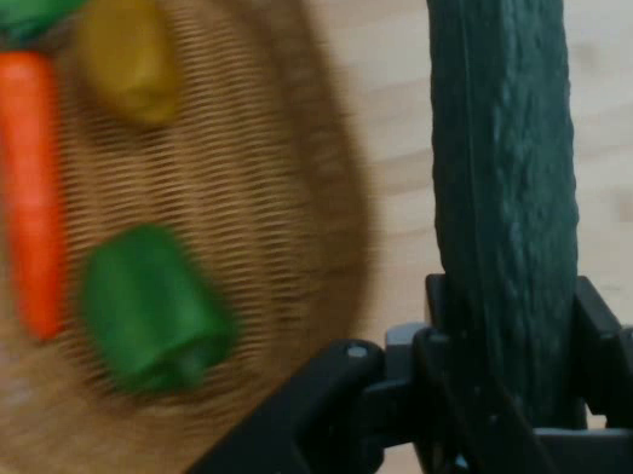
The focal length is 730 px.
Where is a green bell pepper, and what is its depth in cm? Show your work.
Pixel: (160, 325)
Edge pixels: (104, 244), (198, 385)
Apparent size = √((198 - 104)² + (385 - 244)²) = 169 px
Real size ≈ 9.0 cm
Distance = focal length × real size / apparent size = 730 × 9.0 / 169 = 38.9 cm
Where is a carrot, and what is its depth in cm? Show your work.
Pixel: (28, 80)
Edge pixels: (24, 52), (38, 337)
Apparent size = √((38 - 24)² + (337 - 52)²) = 285 px
Real size ≈ 17.0 cm
Distance = focal length × real size / apparent size = 730 × 17.0 / 285 = 43.5 cm
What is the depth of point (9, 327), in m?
0.423
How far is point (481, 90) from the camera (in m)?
0.149
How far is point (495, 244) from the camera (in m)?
0.148
